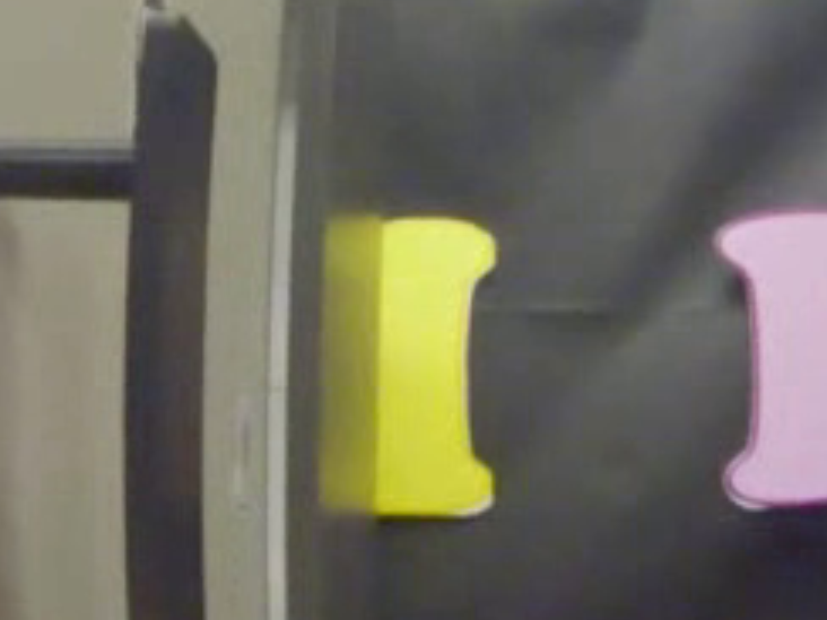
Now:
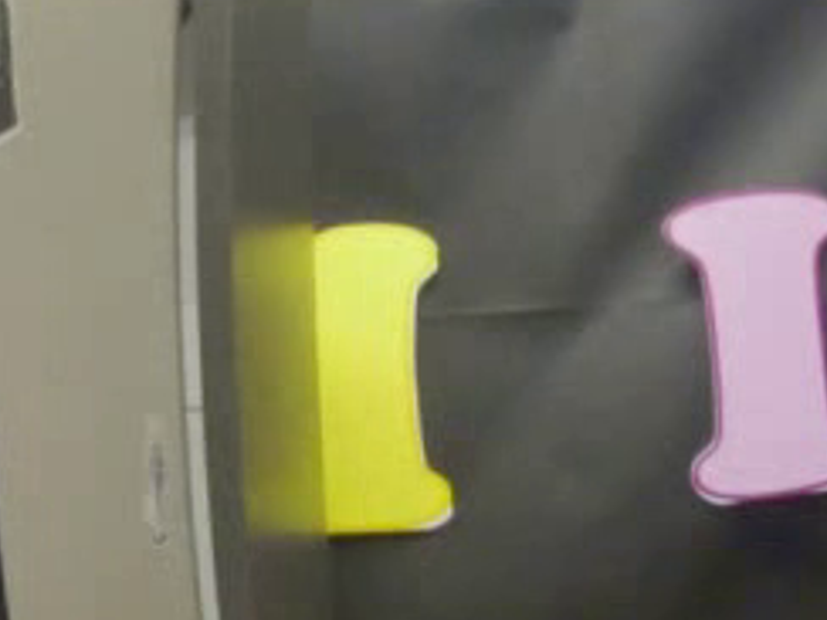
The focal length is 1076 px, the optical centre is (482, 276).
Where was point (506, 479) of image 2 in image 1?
[547, 471]
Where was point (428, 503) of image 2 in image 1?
[470, 490]
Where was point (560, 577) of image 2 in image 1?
[592, 569]
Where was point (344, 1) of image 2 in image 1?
[421, 2]
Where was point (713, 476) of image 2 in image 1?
[745, 481]
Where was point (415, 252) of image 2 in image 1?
[474, 247]
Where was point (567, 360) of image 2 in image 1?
[613, 361]
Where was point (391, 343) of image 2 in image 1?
[446, 334]
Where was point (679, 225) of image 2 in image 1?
[730, 238]
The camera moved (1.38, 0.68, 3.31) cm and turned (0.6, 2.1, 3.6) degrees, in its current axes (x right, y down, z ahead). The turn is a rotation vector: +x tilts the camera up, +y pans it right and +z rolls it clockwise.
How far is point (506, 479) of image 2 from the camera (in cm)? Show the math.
In image 1: (547, 471)
Lens distortion: too large to triangulate
Depth by eye: about 85.4 cm
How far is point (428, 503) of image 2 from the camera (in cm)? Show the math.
In image 1: (470, 490)
Lens distortion: too large to triangulate
Depth by eye: about 85.3 cm
